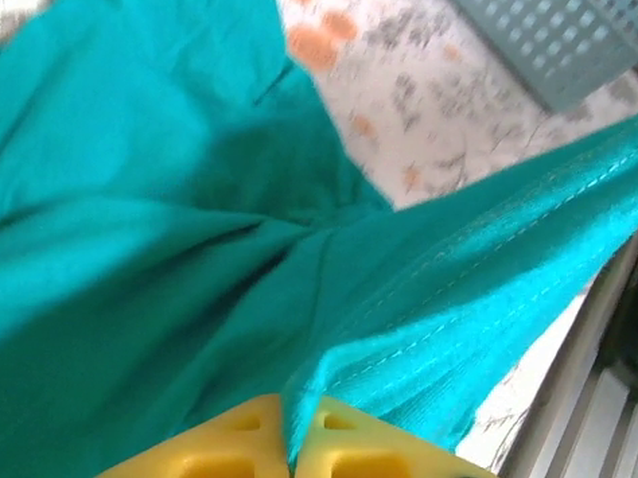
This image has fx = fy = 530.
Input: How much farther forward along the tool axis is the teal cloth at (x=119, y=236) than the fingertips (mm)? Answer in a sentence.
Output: The teal cloth at (x=119, y=236) lies ahead of the gripper tips, along the gripper axis, by 105 mm.
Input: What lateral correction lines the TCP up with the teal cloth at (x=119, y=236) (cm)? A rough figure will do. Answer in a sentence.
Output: In the left-right direction, the teal cloth at (x=119, y=236) is displaced from the claw by 6 cm left.
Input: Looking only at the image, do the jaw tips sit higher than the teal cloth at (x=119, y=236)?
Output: No.
